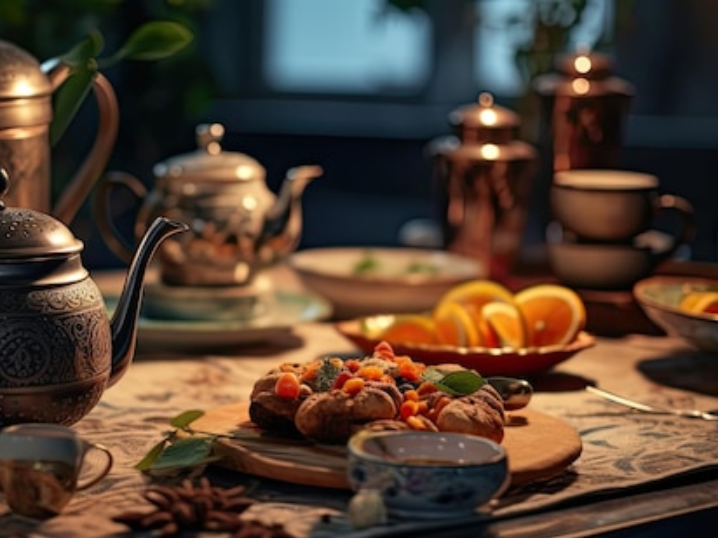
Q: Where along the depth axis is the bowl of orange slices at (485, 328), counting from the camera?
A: 2.25 m
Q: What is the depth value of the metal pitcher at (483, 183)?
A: 2.64 m
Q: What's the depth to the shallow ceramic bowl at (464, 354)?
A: 2.18 m
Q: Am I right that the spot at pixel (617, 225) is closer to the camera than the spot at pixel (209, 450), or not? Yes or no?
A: no
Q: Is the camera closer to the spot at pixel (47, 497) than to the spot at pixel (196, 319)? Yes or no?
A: yes
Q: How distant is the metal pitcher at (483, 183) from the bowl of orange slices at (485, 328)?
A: 0.42 m
